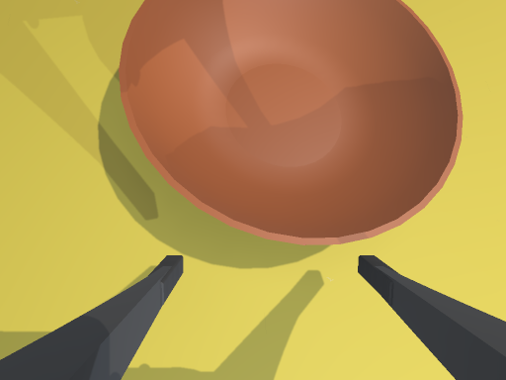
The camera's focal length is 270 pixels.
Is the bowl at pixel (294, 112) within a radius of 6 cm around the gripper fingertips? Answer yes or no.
no
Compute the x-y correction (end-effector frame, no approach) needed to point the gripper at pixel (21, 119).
Roughly 14.5 cm to the left and 7.4 cm up.
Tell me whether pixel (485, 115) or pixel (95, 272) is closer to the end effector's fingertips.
Nearer: pixel (95, 272)
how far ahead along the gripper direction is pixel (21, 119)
About 3.8 cm, forward only.
